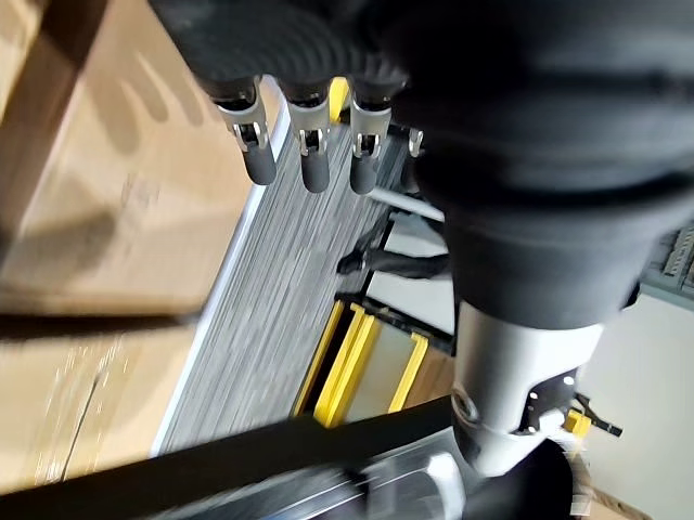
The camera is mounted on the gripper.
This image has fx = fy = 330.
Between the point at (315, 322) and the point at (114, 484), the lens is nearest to the point at (114, 484).
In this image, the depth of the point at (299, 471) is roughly 0.139 m.
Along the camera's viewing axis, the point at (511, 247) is 0.061 m out.
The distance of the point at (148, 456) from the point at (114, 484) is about 0.013 m.
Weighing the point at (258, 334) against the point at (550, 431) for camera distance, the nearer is the point at (550, 431).
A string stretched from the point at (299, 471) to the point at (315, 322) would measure 1.312 m.
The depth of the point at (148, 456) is 0.098 m.
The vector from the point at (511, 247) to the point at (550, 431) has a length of 0.055 m.
